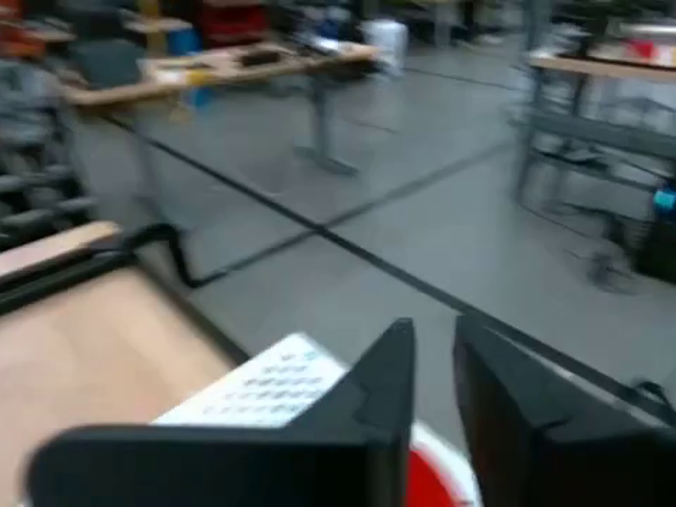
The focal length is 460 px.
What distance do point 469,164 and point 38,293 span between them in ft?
9.02

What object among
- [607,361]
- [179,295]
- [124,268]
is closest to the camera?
[179,295]

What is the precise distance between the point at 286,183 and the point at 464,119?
72.28 inches

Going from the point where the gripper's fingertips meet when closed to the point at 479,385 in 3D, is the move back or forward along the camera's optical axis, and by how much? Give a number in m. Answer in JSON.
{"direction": "back", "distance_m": 0.030}

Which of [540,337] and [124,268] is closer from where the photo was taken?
[124,268]

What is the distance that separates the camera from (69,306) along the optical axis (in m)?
0.72

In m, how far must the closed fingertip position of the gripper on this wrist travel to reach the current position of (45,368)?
0.65

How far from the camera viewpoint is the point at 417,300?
1874 millimetres

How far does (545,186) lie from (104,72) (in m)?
2.45

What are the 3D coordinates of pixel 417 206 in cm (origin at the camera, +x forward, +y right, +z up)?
(259.4, 46.6, 27.3)

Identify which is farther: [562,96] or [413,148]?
[413,148]

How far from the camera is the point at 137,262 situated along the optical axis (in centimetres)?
78.8

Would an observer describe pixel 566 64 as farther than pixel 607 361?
Yes

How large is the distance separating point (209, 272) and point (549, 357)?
5.030ft

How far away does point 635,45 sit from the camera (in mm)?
1899

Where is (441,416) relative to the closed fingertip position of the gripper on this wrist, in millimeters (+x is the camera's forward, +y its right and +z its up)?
(1275, 303, -489)

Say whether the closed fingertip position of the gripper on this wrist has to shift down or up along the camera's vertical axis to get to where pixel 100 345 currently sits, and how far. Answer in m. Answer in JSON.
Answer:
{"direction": "down", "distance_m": 0.104}

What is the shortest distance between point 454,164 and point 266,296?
171.8 centimetres

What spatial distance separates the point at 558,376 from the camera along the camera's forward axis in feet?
0.22

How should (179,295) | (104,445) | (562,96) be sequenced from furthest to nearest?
(562,96) > (179,295) > (104,445)

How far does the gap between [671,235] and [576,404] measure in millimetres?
2161

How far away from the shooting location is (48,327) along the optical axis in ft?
2.24

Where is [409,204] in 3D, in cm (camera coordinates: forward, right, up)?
(262.0, 42.1, 28.3)

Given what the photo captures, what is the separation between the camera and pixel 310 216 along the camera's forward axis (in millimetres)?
2581

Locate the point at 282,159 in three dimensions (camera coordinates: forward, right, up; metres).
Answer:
(3.401, -0.398, 0.689)

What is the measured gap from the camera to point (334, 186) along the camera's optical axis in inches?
114.05

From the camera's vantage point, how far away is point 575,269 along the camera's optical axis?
194.0 centimetres
